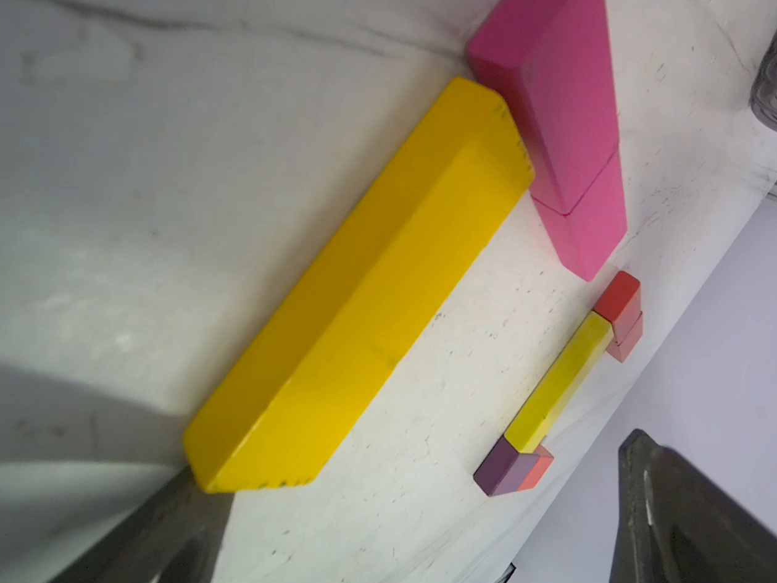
Looking at the image, does the pink block at (538, 51) sit to the right of the end effector? Yes
Need to align with the yellow block at (283, 409): what's my horizontal and vertical correction (mm)? Number only. Positive means right and down. [-31, -23]
Moving forward 40mm along where it's aimed, does the hand stay short of the purple block at (505, 468)? Yes
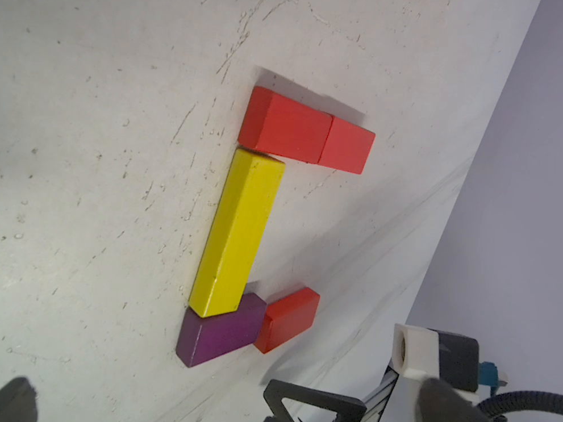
Looking at the image, does the yellow block at (256, 172) sit to the right of the end effector? Yes
Need to align with the red block at (282, 129): what's my horizontal and vertical correction (mm)? Number only. Count right and down as positive. [+27, -21]
Moving forward 50mm along where it's aimed, does the hand stay short of the purple block at (214, 335)? Yes
